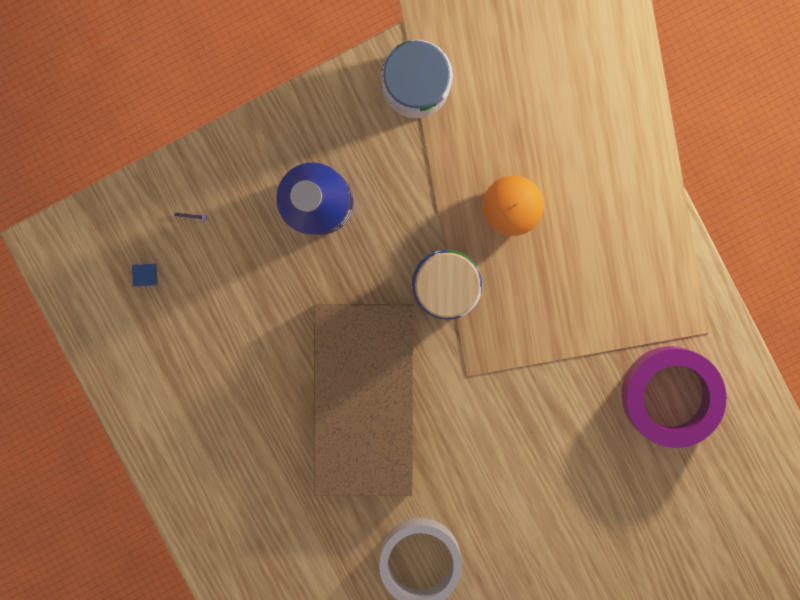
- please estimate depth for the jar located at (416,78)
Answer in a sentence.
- In this image, the depth of the jar located at (416,78) is roughly 174 centimeters.
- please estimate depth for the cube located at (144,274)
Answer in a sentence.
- In this image, the depth of the cube located at (144,274) is roughly 185 centimeters.
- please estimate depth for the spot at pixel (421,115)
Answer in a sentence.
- In this image, the depth of the spot at pixel (421,115) is roughly 182 centimeters.
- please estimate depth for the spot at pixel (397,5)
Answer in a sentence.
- In this image, the depth of the spot at pixel (397,5) is roughly 257 centimeters.
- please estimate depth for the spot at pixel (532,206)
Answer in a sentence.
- In this image, the depth of the spot at pixel (532,206) is roughly 181 centimeters.
